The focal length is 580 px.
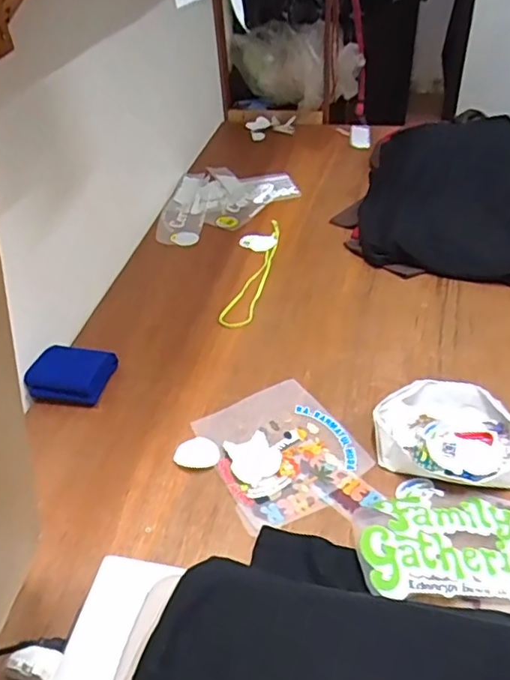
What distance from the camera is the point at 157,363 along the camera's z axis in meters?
0.967

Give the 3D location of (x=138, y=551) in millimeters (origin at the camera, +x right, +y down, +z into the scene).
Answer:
(-146, 265, 719)

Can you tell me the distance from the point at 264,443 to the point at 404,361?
288 mm

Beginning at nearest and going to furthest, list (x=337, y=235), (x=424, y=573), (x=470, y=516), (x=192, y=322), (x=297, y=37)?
(x=424, y=573), (x=470, y=516), (x=192, y=322), (x=337, y=235), (x=297, y=37)

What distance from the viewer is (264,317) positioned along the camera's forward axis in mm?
1018

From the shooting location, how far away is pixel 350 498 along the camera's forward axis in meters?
0.758

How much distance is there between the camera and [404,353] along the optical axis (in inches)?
38.16

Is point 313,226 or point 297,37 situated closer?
point 313,226

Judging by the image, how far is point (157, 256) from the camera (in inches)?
48.42

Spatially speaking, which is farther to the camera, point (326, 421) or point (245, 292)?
point (245, 292)

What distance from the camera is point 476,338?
0.979 metres

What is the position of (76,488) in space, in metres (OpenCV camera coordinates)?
(-0.244, 0.203, 0.783)

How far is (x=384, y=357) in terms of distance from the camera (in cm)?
96.8

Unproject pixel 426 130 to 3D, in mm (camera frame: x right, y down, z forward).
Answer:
(406, -497, 1373)

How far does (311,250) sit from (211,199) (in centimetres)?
34.7

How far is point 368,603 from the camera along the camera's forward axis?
1.845ft

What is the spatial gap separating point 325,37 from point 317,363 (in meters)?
1.042

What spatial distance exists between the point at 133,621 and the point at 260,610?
4.92 inches

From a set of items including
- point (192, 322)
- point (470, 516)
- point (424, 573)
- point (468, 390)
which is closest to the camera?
point (424, 573)

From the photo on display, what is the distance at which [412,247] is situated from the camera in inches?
44.68

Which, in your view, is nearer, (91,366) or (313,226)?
(91,366)

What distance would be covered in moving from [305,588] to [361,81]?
149.2 centimetres

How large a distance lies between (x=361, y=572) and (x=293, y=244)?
70.8 cm
